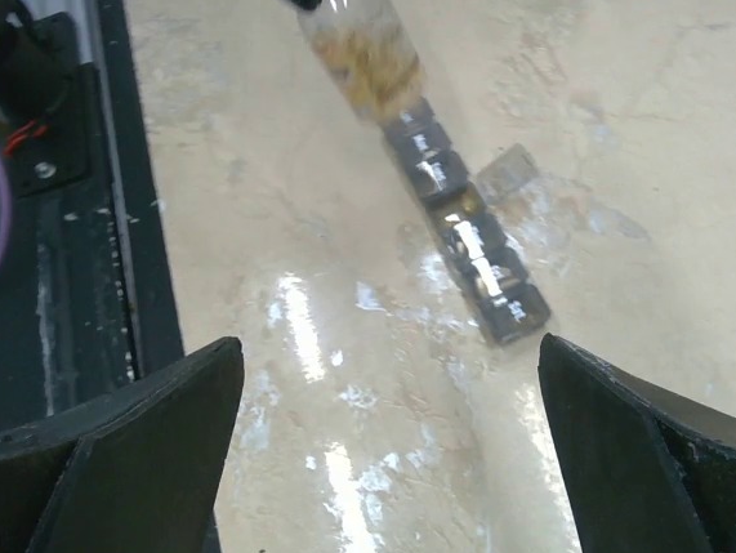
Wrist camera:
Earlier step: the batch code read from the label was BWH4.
depth of the spot at (89, 222)
Round it.
Answer:
About 17 inches
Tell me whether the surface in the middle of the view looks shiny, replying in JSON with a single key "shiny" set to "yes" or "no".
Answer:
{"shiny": "yes"}
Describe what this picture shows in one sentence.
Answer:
Two dark gripper fingers reach over a glossy beige marbled surface holding a row of dark see-through compartments with one lid open, with a clear container of yellowish contents above it and black equipment on the left.
i need the depth for the spot at (7, 328)
Round it.
Answer:
About 16 inches
how far away is the spot near (468, 233) from the camera in this shot
Round it.
Answer:
About 13 inches
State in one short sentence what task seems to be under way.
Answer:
Someone or something seems to be filling a compartmented organiser from a container.
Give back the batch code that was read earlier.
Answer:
BWH4
From the camera, how far is the spot at (691, 512)? Round it.
Answer:
About 3 inches
